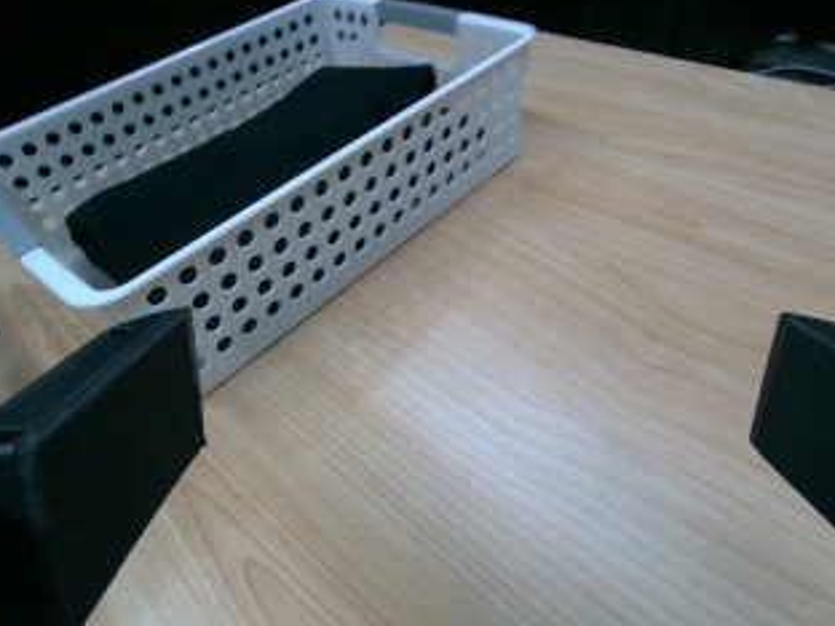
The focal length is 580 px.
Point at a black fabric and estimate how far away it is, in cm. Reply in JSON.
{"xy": [151, 215], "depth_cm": 34.4}
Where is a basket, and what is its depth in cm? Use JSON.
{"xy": [266, 268], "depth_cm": 27.7}
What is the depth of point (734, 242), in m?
0.317
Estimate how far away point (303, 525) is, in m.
0.233
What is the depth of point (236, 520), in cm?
23.8
